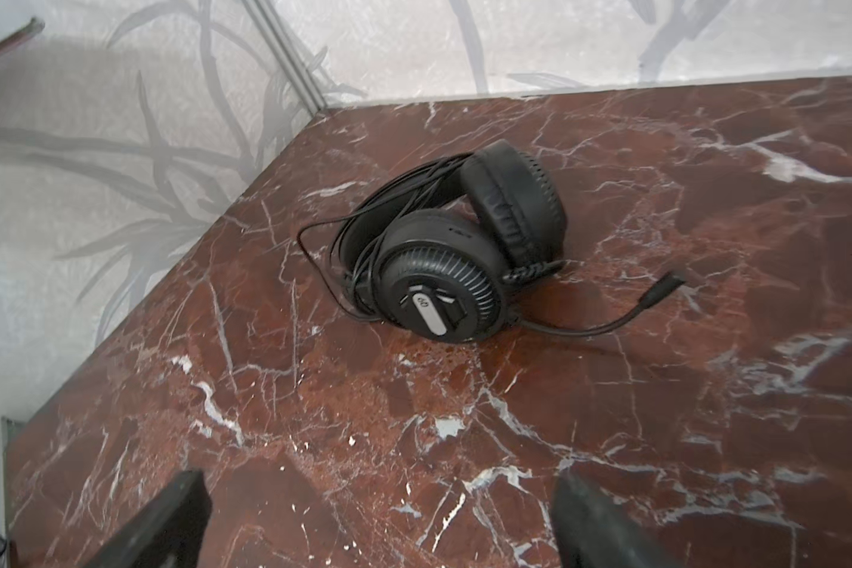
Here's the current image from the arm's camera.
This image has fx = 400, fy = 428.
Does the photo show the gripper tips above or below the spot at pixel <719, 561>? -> above
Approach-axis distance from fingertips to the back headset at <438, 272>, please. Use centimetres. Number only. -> 16.8
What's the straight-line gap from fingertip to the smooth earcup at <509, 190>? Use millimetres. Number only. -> 218
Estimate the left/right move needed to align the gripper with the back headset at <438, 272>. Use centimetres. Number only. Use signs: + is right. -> 4.5
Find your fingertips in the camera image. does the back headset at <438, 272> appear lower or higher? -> higher
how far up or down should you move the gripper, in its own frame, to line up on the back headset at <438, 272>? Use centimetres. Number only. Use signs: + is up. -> -3.8
